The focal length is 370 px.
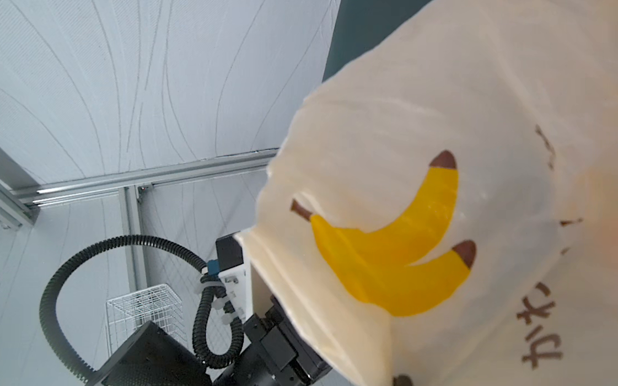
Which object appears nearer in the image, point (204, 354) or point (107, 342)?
point (204, 354)

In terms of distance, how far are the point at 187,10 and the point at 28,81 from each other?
0.843 ft

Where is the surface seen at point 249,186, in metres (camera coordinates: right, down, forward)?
(-0.134, -0.015, 0.952)

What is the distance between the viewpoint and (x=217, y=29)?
61.7 centimetres

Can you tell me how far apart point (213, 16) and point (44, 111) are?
320mm

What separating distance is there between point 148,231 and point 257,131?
307 mm

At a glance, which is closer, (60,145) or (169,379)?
(169,379)

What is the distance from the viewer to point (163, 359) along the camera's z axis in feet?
1.021

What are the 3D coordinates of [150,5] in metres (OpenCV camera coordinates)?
(-0.211, -0.242, 0.560)

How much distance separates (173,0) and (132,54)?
0.382 ft

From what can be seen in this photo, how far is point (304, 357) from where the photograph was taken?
0.298 meters

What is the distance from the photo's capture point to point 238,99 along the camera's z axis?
777mm

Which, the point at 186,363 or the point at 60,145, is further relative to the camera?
the point at 60,145

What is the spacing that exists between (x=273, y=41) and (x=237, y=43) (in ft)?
0.196

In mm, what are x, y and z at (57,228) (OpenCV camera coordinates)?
(-486, 64, 852)

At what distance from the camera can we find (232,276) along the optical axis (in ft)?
1.126

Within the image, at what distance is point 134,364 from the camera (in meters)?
0.303

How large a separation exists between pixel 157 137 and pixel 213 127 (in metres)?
0.105

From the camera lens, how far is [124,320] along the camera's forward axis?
0.776 m

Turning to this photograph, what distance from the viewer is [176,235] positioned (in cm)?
88.3

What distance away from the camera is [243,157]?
0.956 meters
